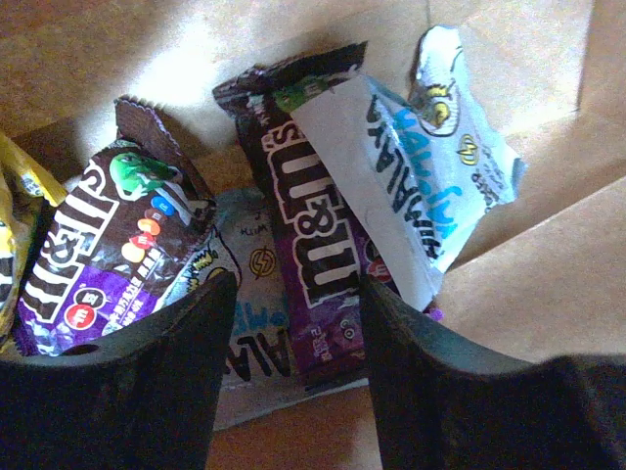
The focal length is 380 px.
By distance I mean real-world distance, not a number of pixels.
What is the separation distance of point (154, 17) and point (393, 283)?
0.12 m

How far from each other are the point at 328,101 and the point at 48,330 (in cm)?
13.5

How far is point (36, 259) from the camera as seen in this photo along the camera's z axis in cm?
14.1

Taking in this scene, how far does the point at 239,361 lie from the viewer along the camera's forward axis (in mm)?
163

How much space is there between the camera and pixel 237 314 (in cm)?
16.2

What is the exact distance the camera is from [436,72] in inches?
5.86

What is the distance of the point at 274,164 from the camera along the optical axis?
0.449 ft

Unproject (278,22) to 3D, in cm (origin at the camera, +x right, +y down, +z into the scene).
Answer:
(-1.2, -7.8, 13.7)

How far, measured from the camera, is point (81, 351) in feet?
0.26

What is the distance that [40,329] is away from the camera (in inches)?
5.69

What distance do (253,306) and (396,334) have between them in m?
0.08

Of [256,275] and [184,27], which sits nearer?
[184,27]

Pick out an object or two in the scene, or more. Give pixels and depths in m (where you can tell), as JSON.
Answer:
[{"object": "dark brown packet", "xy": [108, 244], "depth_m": 0.138}, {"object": "purple packet", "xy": [313, 235]}, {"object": "light blue packet", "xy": [412, 166]}]

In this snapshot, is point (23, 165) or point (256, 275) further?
point (256, 275)

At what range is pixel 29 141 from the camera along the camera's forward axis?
0.14 m

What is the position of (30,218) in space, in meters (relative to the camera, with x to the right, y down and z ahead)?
(-0.099, -0.007, 0.133)

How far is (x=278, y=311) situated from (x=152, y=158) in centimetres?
7.8
